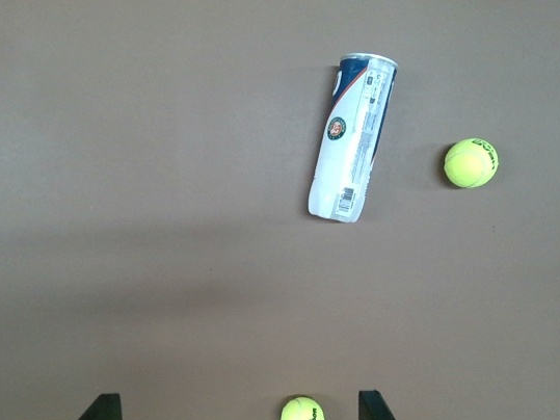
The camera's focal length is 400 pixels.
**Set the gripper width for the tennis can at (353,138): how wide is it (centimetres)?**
roughly 7.2 cm

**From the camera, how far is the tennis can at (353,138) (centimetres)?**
roughly 51.6 cm

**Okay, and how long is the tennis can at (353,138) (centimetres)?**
roughly 21.2 cm

